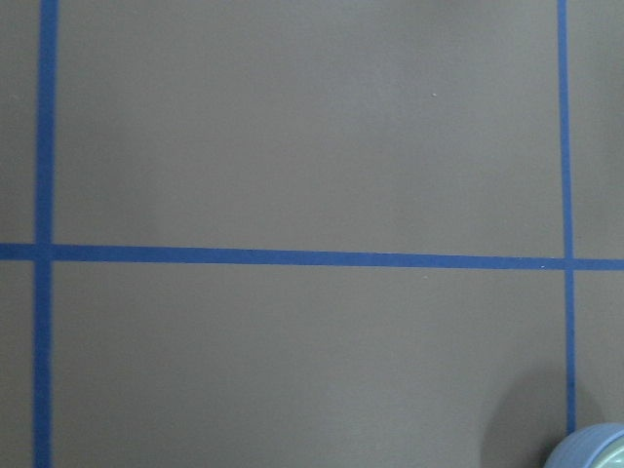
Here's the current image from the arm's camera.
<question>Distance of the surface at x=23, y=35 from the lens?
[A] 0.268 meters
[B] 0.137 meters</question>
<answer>A</answer>
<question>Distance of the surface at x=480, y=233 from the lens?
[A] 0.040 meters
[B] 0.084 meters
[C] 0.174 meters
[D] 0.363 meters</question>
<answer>D</answer>
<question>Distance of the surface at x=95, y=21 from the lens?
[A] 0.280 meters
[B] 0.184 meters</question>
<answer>A</answer>
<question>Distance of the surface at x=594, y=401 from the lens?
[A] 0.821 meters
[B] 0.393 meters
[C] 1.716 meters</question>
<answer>B</answer>
